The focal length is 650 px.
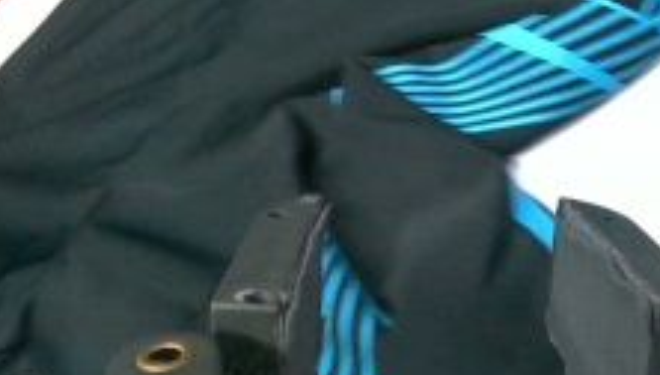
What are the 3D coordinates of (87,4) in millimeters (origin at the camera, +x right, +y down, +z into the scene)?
(-134, -101, 369)

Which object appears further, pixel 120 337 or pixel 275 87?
pixel 275 87

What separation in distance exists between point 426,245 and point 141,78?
180 mm

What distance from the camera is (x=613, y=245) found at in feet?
0.264

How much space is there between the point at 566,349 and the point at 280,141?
13.5 cm

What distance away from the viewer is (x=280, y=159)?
0.209 meters

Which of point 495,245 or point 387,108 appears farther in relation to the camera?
point 387,108

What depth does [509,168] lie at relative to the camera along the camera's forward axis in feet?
0.616

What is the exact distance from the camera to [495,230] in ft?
0.569

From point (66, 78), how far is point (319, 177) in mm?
193

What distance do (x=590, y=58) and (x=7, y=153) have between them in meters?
0.267

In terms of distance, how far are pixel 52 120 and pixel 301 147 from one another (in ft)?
0.538

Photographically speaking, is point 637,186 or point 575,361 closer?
point 575,361

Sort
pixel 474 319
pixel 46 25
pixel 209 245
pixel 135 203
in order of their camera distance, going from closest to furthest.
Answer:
pixel 474 319, pixel 209 245, pixel 135 203, pixel 46 25

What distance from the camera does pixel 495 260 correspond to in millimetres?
170

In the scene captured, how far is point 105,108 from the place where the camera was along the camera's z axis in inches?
11.86

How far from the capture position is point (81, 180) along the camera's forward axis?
10.82 inches

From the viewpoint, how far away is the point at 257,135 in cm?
22.2

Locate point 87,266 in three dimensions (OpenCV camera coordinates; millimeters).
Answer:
(-83, 27, 229)

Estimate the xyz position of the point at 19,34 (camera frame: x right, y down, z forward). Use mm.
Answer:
(-188, -93, 407)

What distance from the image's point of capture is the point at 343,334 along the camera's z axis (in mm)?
174

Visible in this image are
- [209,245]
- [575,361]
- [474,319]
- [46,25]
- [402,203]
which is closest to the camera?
[575,361]

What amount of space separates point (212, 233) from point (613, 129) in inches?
5.00
